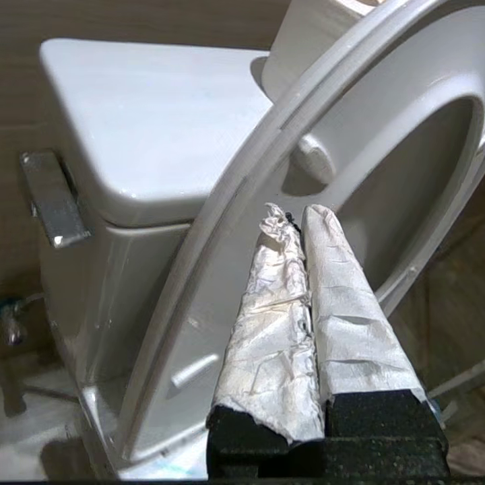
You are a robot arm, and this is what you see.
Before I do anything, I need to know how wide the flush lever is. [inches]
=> approx. 1 in
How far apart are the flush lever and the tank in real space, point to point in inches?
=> approx. 3 in
